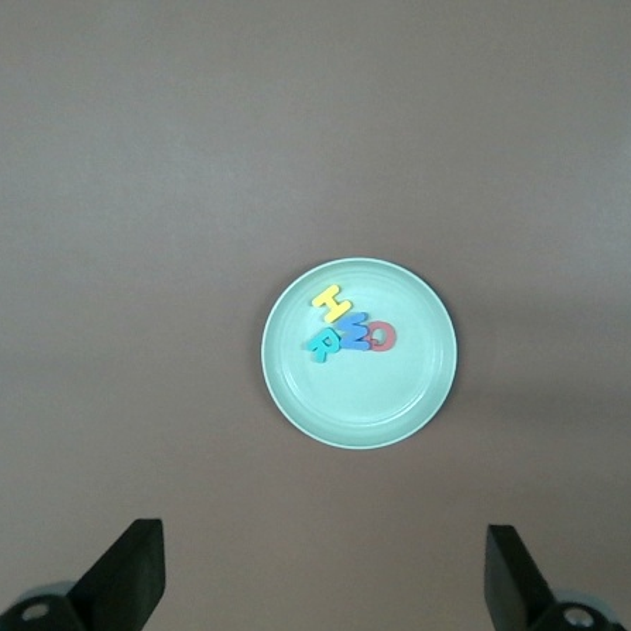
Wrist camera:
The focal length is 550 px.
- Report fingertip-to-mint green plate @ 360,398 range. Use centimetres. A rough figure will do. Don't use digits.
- forty-two centimetres
